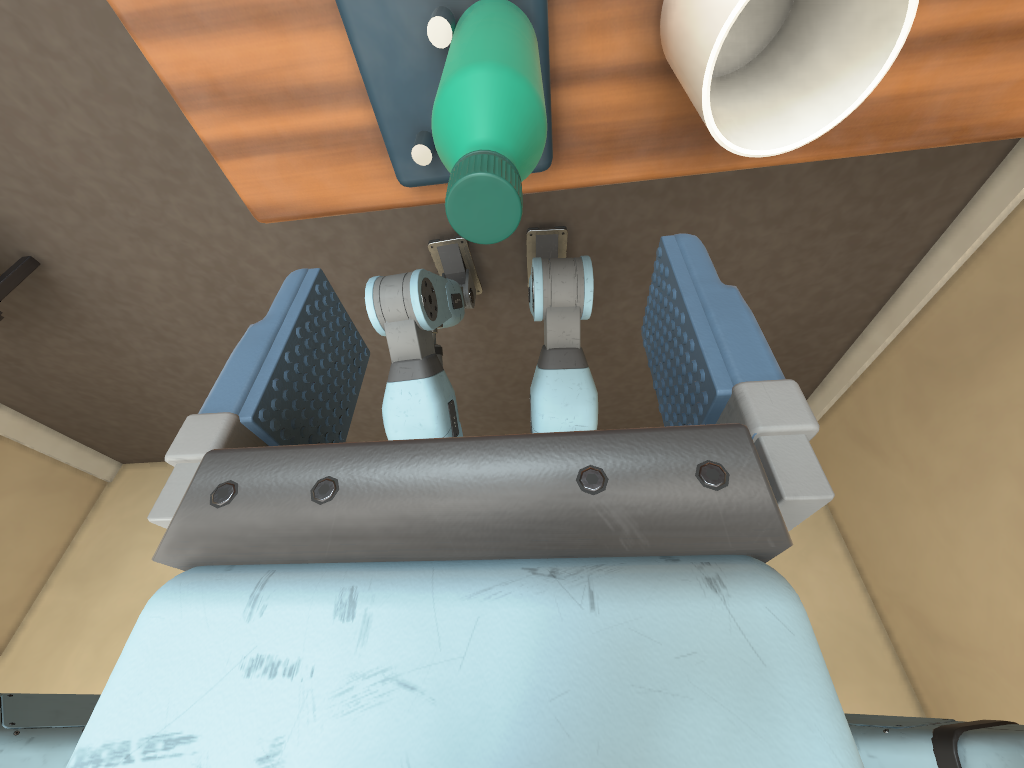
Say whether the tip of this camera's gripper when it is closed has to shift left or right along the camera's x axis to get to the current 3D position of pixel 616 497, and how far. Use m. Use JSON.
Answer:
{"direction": "right", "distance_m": 0.021}

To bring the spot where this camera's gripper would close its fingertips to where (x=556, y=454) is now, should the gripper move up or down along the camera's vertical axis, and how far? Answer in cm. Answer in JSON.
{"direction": "down", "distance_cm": 3.7}

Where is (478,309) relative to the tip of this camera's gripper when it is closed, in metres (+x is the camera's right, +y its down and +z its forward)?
(-0.119, -0.252, 1.396)

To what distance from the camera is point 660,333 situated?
0.115m

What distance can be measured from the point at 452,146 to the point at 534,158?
0.141ft

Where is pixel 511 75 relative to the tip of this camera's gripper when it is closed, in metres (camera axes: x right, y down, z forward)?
(0.005, -0.116, 0.060)

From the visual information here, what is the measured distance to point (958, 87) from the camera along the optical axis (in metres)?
0.323

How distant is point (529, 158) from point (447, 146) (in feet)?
0.129

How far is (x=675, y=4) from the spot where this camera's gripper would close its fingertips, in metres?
0.271

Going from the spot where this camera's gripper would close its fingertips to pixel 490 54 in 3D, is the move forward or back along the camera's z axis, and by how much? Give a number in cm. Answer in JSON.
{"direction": "forward", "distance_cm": 6.6}

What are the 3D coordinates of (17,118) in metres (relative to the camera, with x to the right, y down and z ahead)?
(-1.220, -0.655, 1.012)

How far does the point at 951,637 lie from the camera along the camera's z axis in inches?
53.72

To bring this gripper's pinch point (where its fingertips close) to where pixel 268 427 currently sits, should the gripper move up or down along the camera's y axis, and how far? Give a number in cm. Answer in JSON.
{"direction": "down", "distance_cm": 3.5}

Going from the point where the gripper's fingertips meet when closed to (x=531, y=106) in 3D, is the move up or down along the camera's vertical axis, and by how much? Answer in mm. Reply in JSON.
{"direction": "up", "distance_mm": 105}

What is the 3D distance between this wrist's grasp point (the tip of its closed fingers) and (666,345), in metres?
0.053

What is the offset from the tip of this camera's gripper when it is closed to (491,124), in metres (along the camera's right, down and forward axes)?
(-0.003, -0.088, 0.051)

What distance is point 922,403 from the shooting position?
1411 millimetres

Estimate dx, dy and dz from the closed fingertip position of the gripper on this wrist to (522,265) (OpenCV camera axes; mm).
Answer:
(41, -369, 1237)

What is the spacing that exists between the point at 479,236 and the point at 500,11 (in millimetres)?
169

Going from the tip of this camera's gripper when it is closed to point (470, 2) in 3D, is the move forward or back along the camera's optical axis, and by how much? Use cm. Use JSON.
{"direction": "forward", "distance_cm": 13.7}
